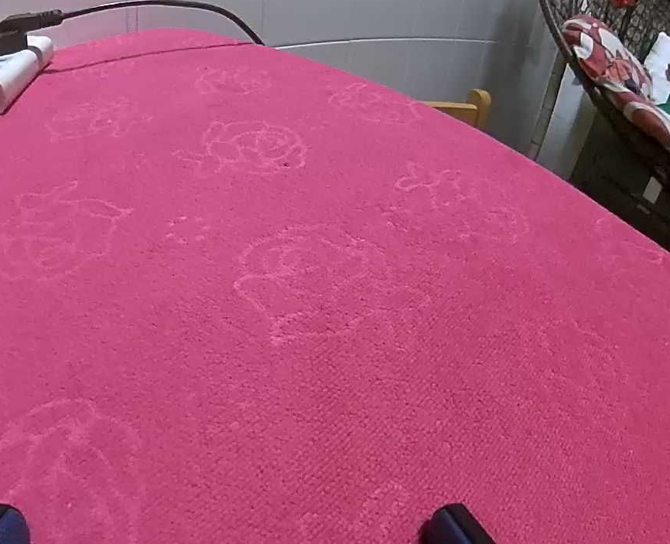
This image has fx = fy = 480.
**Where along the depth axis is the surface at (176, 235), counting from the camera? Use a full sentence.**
From the look of it, the surface at (176, 235) is 17.5 cm from the camera.

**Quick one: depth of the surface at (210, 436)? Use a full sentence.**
The distance between the lens and the surface at (210, 436) is 11.7 cm.

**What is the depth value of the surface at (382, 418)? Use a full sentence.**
Relative to the camera, the surface at (382, 418) sits at a depth of 13.1 cm.

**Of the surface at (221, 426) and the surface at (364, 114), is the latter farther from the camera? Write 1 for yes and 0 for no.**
1

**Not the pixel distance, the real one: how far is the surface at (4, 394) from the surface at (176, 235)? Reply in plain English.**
Straight-line distance, the surface at (4, 394) to the surface at (176, 235): 8.7 cm.

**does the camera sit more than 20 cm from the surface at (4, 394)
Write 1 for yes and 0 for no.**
0

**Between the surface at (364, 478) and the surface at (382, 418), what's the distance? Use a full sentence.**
The Euclidean distance from the surface at (364, 478) to the surface at (382, 418) measures 2.0 cm.

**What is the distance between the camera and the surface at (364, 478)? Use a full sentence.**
From the lens, the surface at (364, 478) is about 11.6 cm away.

